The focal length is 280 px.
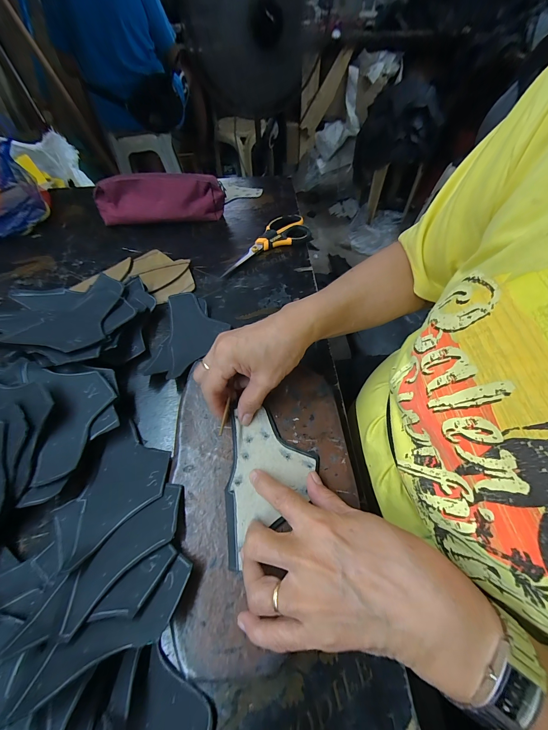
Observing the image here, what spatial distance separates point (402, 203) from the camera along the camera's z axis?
184.5 cm

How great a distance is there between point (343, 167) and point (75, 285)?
5.577 feet

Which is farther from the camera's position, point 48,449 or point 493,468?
point 48,449

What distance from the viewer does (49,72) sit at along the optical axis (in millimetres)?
1725

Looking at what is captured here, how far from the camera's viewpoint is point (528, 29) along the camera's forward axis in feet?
3.14

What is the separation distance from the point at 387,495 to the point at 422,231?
275 millimetres

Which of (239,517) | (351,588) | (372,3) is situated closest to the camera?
(351,588)

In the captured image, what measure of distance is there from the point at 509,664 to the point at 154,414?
332 mm

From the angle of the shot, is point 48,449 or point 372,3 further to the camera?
point 372,3

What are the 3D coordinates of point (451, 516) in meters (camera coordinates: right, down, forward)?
(0.129, 0.111, 0.202)

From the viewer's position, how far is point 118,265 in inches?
18.48

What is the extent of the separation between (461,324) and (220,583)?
10.77 inches

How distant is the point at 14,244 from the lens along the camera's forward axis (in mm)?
517

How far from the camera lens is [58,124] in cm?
166.7

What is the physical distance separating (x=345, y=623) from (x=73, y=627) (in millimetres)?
184

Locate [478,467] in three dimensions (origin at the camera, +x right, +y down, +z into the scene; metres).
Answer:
(0.135, 0.068, 0.183)

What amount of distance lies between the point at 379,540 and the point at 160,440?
23.6 cm

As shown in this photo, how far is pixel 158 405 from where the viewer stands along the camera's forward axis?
332 mm

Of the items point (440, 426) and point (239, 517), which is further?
point (239, 517)

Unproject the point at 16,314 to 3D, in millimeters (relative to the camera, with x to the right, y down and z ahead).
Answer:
(-331, -65, 356)

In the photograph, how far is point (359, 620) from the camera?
0.530 ft

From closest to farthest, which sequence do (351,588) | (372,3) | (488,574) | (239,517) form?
(351,588) < (488,574) < (239,517) < (372,3)

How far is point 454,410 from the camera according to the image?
203 mm
